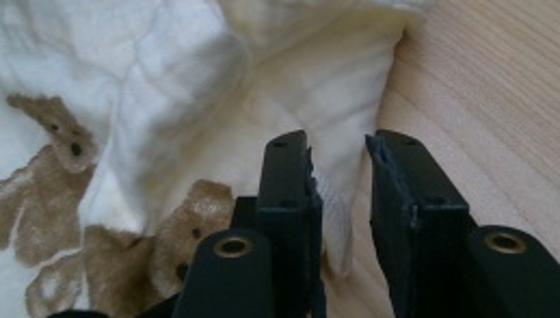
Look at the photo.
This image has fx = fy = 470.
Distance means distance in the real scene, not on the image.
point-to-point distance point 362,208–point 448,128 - 4.2 cm
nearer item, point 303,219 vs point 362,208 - point 303,219
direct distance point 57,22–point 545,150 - 18.8 cm
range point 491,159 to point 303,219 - 8.8 cm
